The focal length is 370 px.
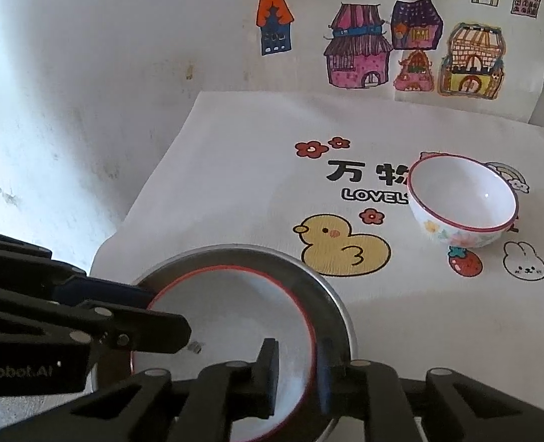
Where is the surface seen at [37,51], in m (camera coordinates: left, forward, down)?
(0.373, 0.459, -0.278)

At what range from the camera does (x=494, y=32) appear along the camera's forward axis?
0.34 meters

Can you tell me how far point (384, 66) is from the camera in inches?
16.09

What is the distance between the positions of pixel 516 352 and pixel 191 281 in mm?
200

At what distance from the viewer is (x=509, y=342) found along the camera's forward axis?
0.19 m

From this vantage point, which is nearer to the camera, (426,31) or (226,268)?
(226,268)

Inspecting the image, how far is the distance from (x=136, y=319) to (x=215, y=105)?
34.8 cm

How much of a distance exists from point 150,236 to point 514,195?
0.29 meters

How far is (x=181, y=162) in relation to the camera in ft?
1.18

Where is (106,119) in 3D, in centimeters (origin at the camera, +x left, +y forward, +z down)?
(26.4, 53.6, -16.7)

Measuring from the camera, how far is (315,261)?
256mm

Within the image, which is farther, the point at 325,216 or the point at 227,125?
the point at 227,125

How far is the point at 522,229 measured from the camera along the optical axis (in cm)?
26.2

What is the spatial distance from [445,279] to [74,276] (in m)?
0.23

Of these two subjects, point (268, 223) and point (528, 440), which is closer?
point (528, 440)

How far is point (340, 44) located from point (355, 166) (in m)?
0.17

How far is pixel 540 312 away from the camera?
0.20m

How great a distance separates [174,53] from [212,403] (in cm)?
47.2

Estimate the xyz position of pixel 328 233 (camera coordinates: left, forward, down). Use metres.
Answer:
(-0.042, 0.275, 0.009)

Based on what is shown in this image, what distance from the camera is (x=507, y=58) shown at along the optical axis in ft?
1.17

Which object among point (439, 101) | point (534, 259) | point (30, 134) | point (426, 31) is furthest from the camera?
point (30, 134)

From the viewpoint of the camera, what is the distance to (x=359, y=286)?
0.779 feet

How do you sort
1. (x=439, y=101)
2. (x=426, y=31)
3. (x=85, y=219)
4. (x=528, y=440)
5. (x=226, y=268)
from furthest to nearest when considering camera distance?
(x=85, y=219) > (x=439, y=101) > (x=426, y=31) > (x=226, y=268) > (x=528, y=440)
